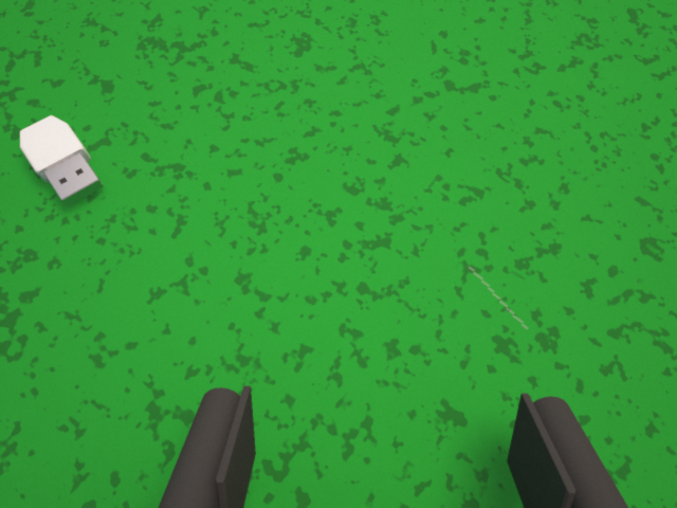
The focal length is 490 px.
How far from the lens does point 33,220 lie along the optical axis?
0.484 ft

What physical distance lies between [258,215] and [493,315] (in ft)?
0.252

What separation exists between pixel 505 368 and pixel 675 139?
107mm

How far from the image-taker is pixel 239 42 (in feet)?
0.585

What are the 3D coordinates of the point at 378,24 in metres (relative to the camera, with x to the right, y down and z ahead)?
(0.015, -0.087, 0.185)

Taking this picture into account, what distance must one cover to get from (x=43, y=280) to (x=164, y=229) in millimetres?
36

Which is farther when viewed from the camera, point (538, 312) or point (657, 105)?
point (657, 105)

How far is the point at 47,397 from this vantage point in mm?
128

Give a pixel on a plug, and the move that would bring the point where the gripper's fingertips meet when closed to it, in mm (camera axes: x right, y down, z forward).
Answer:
(59,159), offset (-95, -70, 30)

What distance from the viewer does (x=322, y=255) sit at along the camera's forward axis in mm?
147

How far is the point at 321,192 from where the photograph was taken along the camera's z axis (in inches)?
6.14

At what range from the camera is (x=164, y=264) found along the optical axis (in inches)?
5.67

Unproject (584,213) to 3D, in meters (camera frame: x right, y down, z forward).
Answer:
(0.079, -0.013, 0.157)

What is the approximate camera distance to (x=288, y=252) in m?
0.147

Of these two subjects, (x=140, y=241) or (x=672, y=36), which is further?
(x=672, y=36)

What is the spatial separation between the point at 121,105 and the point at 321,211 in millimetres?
78

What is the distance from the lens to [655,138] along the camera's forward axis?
0.170 metres

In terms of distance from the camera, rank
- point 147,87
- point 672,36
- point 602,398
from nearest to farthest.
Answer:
point 602,398 → point 147,87 → point 672,36
